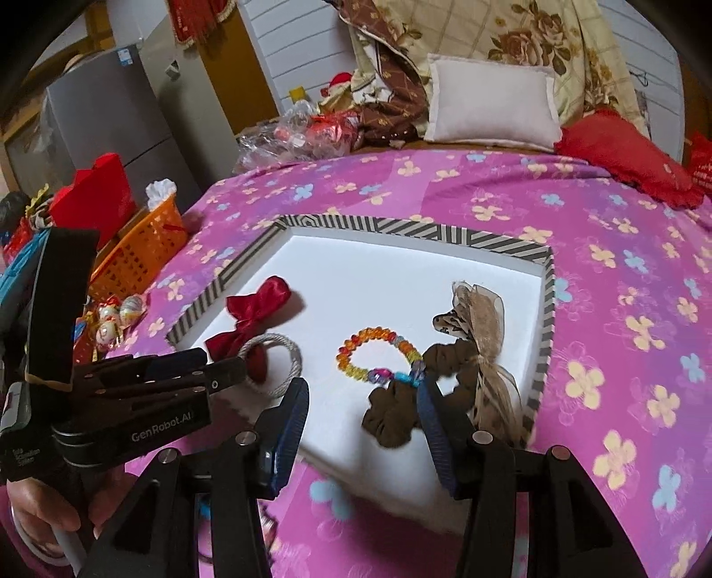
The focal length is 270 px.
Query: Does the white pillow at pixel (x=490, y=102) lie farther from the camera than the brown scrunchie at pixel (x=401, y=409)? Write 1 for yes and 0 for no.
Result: 1
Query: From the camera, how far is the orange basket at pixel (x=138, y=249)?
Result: Approximately 42.2 centimeters.
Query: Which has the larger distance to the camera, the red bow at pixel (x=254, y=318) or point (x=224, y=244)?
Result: Point (x=224, y=244) is farther.
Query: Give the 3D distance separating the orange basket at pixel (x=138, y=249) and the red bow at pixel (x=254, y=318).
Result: About 42.0 centimeters, straight-line.
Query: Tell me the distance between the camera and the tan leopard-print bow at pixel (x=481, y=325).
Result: 16.5 centimeters.
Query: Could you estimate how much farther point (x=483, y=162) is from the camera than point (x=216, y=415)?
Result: About 18.6 centimeters further away.
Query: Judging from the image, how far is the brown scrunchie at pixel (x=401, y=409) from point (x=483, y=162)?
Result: About 45.4 centimeters.
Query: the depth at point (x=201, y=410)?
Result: Estimated at 10.9 centimeters.
